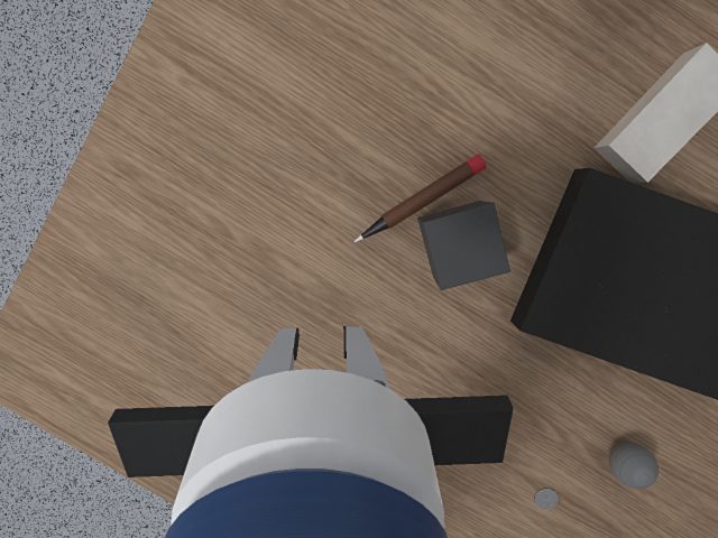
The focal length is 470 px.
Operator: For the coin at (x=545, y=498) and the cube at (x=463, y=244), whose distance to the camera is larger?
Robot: coin
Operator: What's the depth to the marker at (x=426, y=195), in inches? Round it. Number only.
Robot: 16
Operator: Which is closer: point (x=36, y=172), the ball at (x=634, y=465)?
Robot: ball at (x=634, y=465)
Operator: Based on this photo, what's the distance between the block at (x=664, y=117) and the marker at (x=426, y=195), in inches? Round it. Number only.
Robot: 8
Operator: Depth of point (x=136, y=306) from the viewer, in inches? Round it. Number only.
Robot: 18
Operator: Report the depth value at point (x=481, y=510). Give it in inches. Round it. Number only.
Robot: 19
